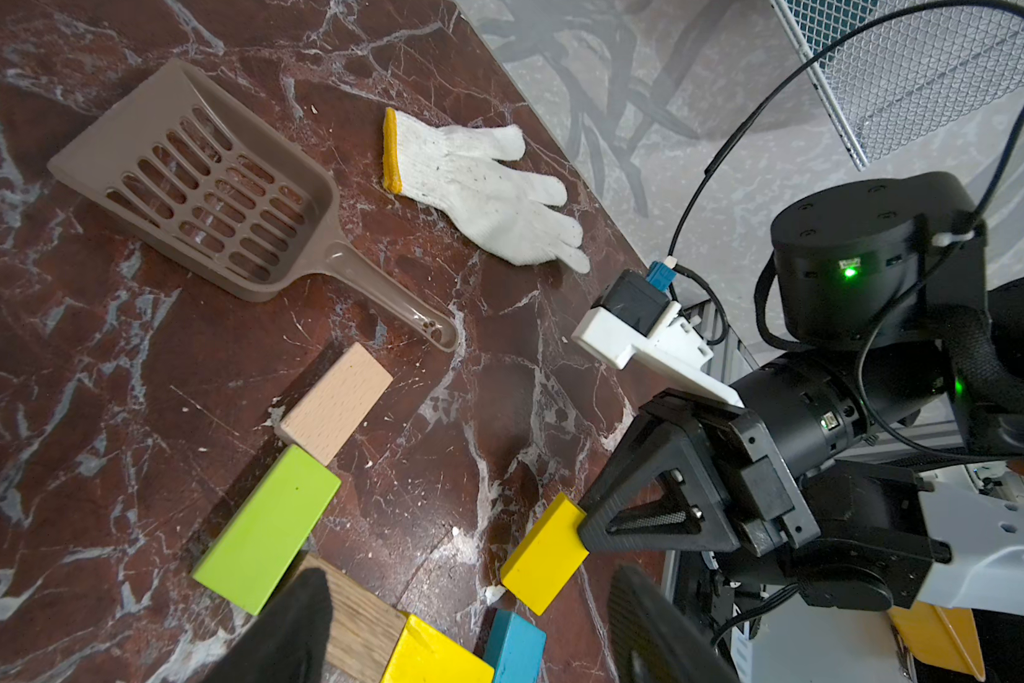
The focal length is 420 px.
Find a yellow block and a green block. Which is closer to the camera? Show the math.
Yellow block: at (437, 677), depth ≈ 20.4 cm
Green block: at (243, 566), depth ≈ 17.2 cm
Comparison: 17.2 < 20.4
Answer: green block
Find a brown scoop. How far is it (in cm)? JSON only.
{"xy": [218, 191], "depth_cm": 22.5}
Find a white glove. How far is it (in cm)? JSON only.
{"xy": [441, 168], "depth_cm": 32.7}
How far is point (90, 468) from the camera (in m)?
0.165
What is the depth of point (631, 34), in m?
0.451
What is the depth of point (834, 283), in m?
0.196
